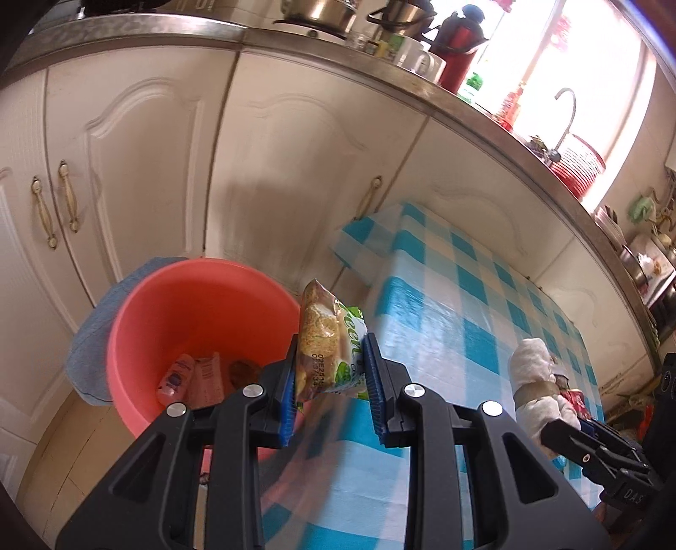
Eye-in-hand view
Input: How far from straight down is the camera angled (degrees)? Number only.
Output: 51
